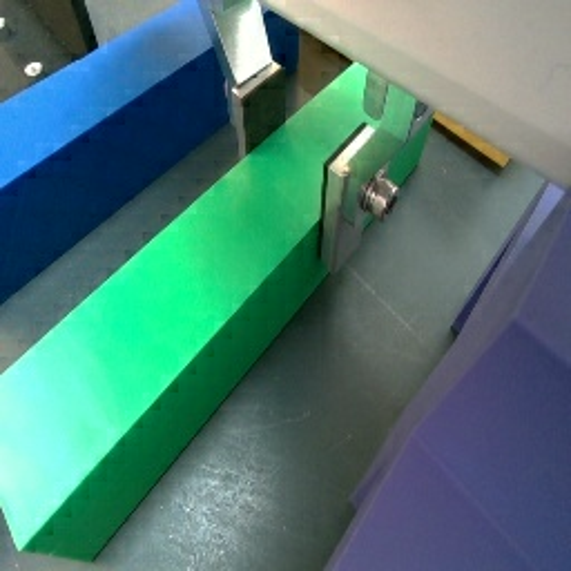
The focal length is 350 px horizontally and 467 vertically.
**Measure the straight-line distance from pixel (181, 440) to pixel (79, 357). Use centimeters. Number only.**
4.0

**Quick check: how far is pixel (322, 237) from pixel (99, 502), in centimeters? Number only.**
10.5

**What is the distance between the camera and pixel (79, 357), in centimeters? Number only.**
11.2

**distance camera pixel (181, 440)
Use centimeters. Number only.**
12.4

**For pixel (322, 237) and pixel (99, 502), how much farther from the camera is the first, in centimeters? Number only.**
3.2

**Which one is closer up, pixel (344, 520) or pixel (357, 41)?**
pixel (357, 41)

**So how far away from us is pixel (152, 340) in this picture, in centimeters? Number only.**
11.5

